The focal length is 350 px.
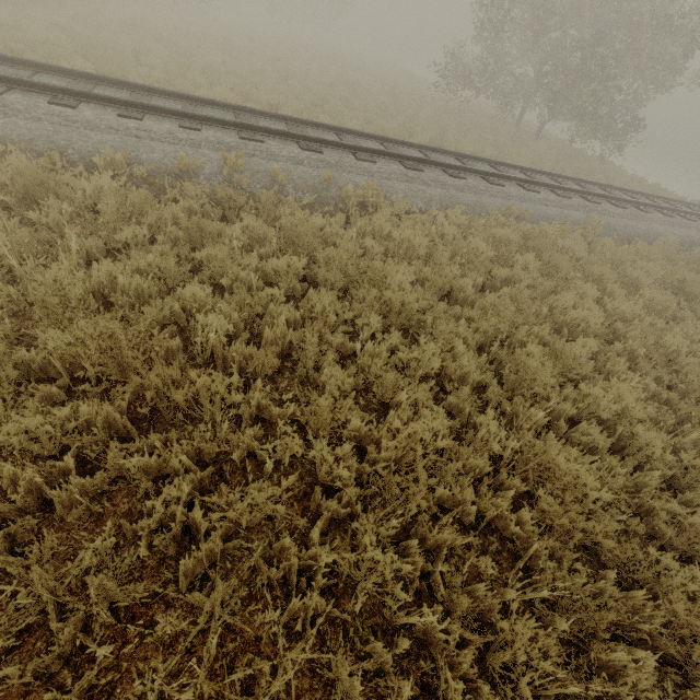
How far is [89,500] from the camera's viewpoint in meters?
2.71

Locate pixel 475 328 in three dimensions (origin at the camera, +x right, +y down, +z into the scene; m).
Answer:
(1.83, -0.31, 5.11)

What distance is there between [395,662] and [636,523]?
2.98 m

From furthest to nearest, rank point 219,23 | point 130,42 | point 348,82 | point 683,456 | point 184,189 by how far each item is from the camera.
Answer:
point 219,23 > point 348,82 > point 130,42 > point 184,189 > point 683,456

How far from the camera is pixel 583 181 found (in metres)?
13.4

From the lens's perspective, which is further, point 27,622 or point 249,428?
point 249,428

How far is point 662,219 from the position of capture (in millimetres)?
12711

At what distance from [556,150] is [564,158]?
239 cm

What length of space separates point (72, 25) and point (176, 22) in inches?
436

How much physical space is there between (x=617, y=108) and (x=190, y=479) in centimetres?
2935

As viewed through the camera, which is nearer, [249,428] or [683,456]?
[249,428]

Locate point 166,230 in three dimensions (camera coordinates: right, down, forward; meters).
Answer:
(-2.66, -1.74, 5.08)

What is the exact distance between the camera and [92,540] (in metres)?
2.53

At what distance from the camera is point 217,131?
760cm

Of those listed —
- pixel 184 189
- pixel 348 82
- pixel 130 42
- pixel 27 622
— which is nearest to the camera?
pixel 27 622

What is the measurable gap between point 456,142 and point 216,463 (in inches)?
605

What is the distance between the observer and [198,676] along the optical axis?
2.18 m

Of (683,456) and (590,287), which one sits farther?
(590,287)

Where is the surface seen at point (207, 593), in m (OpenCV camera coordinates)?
(-0.97, 1.65, 2.38)

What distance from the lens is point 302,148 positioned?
808cm

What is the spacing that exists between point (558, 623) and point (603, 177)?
2052 cm

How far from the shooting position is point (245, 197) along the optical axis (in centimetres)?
620

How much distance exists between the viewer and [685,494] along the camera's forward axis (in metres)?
3.92
